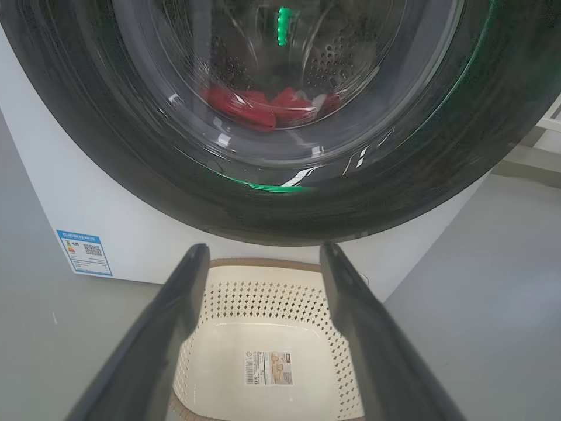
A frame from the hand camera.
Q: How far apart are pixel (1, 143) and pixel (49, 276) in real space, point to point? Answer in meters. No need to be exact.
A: 0.40 m
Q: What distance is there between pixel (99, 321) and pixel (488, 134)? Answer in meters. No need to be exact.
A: 0.57 m
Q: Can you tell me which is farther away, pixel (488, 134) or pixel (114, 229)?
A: pixel (114, 229)
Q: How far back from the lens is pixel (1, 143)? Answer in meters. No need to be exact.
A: 0.61 m
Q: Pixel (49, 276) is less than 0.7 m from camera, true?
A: yep
